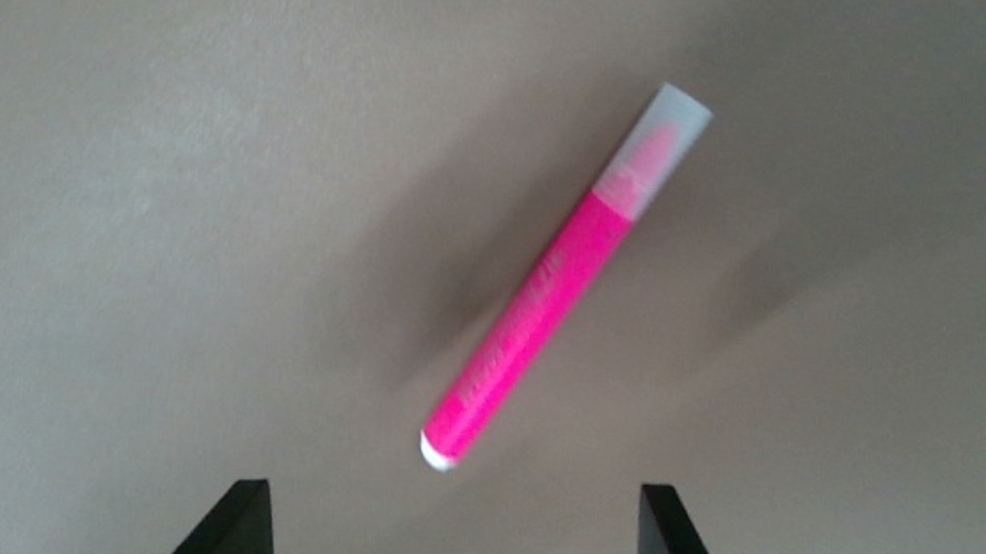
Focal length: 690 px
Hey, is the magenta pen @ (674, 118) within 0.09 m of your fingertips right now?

no

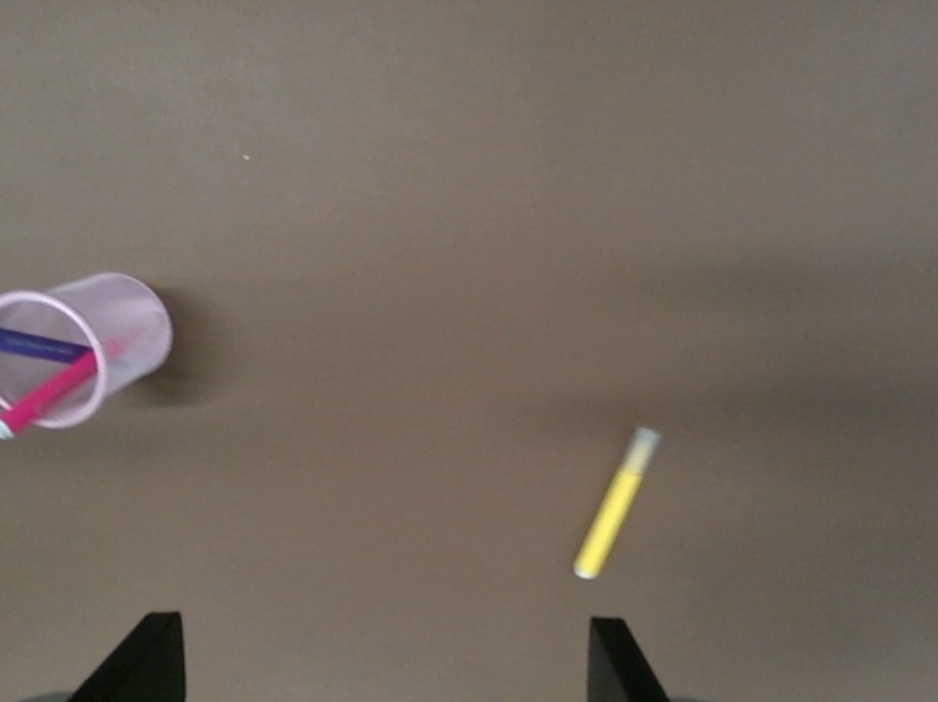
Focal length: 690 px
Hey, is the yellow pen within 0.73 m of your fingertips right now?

yes

